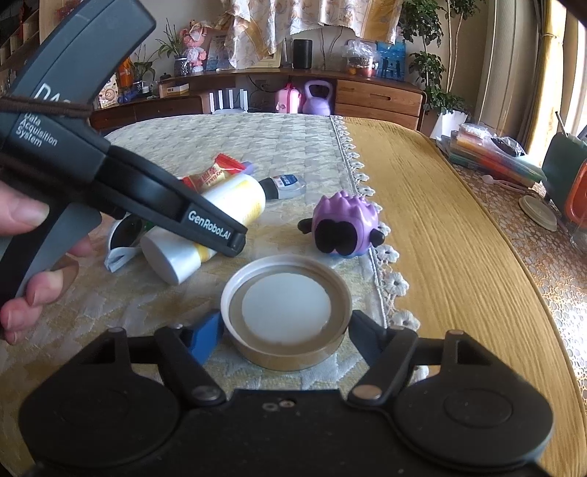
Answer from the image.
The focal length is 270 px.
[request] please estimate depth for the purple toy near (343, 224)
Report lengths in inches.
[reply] ~7.5 in
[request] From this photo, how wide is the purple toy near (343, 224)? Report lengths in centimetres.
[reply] ~5.2 cm
